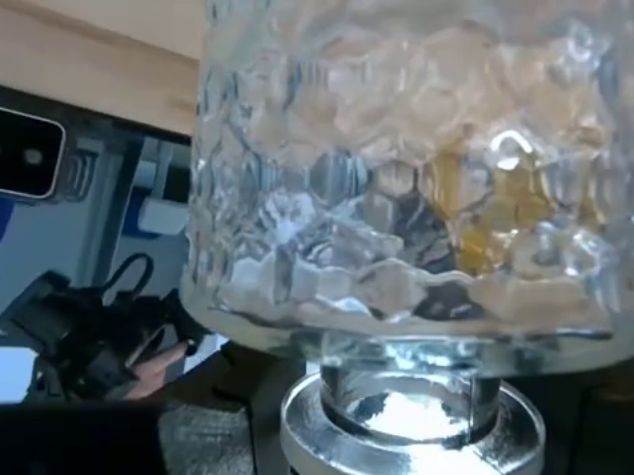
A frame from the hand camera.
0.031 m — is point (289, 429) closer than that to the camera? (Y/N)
N

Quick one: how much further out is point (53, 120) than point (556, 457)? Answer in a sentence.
Subtracting the depth of point (556, 457) from that of point (53, 120) gives 0.179 m.

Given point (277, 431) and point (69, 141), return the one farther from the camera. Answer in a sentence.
Between point (277, 431) and point (69, 141), the more distant from the lens is point (69, 141).

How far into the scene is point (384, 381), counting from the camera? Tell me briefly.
The distance from the camera to point (384, 381) is 0.076 m.

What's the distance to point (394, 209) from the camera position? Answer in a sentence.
As far as I can tell, point (394, 209) is 0.073 m from the camera.

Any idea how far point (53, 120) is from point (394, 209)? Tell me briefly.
The distance from point (53, 120) to point (394, 209) is 0.237 m.

